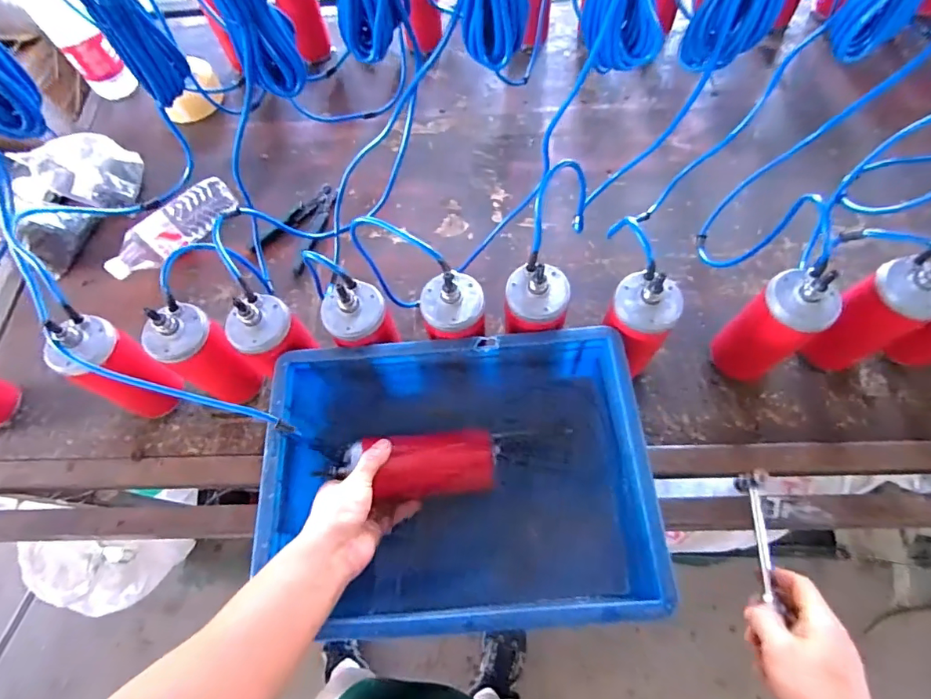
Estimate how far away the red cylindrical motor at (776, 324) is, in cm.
60.1
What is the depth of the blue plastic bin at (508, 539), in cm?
54.6
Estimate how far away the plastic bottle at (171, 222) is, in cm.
80.4
